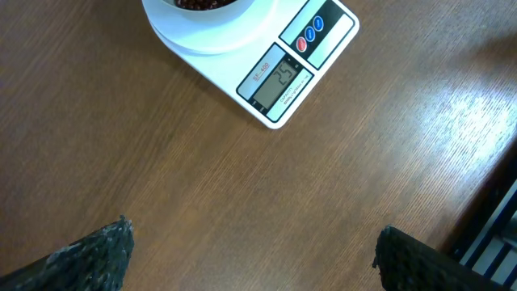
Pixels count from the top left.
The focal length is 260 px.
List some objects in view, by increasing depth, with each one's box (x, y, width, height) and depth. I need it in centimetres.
white bowl: [162, 0, 92, 23]; 23.5 cm
white digital kitchen scale: [143, 0, 216, 129]; 27.8 cm

